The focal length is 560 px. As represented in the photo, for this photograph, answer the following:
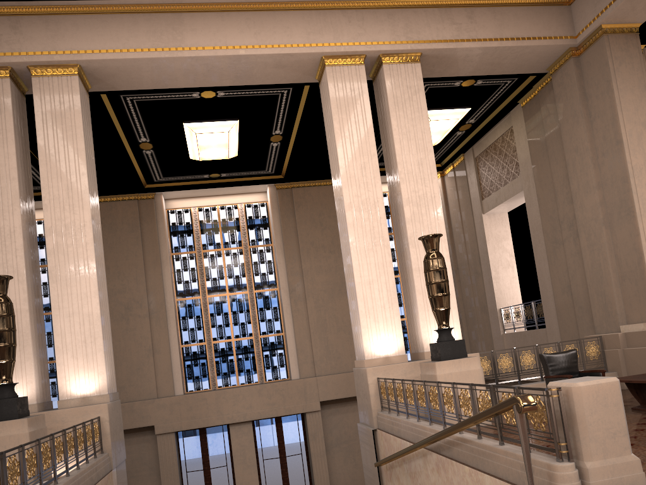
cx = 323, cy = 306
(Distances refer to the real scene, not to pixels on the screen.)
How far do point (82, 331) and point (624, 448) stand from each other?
7403 millimetres

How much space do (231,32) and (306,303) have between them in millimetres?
8107

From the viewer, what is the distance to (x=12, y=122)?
867 cm

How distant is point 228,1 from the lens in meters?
9.20

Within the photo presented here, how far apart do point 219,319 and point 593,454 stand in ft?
43.1

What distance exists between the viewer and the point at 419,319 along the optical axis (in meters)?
9.41

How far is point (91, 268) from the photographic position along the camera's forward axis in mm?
8621

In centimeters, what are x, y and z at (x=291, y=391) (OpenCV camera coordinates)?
(-86, 232, 1524)

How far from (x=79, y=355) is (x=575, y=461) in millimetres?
7083

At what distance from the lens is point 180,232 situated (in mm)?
16200

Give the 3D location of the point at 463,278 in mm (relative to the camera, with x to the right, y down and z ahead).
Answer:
(4175, -834, 16458)

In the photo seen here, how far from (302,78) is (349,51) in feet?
3.64

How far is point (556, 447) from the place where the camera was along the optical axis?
4.07 m

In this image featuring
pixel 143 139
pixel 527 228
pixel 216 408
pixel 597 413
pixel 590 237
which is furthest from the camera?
pixel 527 228

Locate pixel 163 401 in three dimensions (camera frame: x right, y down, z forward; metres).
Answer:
(-4.22, 2.52, 14.67)

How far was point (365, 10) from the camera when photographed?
9675mm

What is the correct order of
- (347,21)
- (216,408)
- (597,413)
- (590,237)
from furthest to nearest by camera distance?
(216,408) > (590,237) > (347,21) > (597,413)

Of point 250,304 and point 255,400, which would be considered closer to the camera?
point 255,400

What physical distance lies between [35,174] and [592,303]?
1291cm

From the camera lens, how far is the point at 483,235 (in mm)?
15065

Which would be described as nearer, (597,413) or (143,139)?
(597,413)

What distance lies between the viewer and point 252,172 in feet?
50.3
